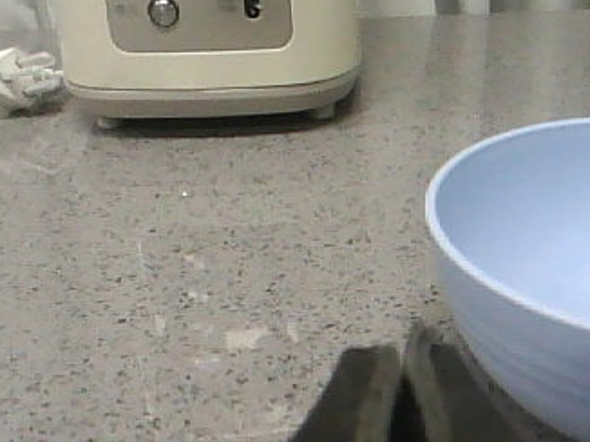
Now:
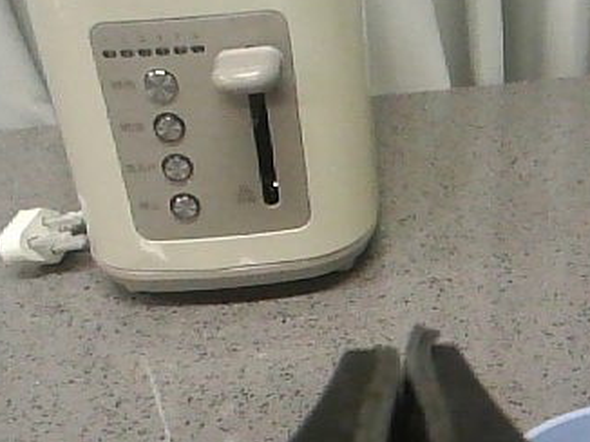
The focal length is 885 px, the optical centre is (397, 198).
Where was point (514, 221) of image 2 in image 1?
[499, 92]
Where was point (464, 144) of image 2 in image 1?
[449, 47]
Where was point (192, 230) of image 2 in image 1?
[170, 42]
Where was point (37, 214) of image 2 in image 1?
[10, 53]
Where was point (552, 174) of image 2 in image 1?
[538, 66]
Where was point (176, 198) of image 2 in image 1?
[155, 1]
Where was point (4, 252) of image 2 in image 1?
out of view
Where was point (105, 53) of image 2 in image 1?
out of view
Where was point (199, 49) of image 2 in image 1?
out of view
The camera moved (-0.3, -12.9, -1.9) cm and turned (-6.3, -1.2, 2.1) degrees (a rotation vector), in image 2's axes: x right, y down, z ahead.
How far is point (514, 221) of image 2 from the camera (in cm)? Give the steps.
Match in image 1: (499, 92)
Lens distortion: small
With the camera's turn undone = (499, 92) rotated by (6.3, 1.2, -2.1) degrees = (514, -13)
Disparity in y = -13 − 221 = -234 px
Pixels from centre = -13 − 198 = -211 px
Depth = (focal length × move down − pixels from centre × move ahead) ÷ disparity = (885 × (-12.9) − (-211) × (-1.9)) ÷ (-234) = (-11416.5 − 400.9) ÷ (-234) = -11817.4 ÷ (-234) = 50.5 cm
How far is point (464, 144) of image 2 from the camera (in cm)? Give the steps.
Match in image 1: (449, 47)
Lens distortion: small
With the camera's turn undone = (449, 47) rotated by (6.3, 1.2, -2.1) degrees = (462, -58)
Disparity in y = -58 − 144 = -202 px
Pixels from centre = -58 − 198 = -256 px
Depth = (focal length × move down − pixels from centre × move ahead) ÷ disparity = (885 × (-12.9) − (-256) × (-1.9)) ÷ (-202) = (-11416.5 − 486.4) ÷ (-202) = -11902.9 ÷ (-202) = 58.9 cm
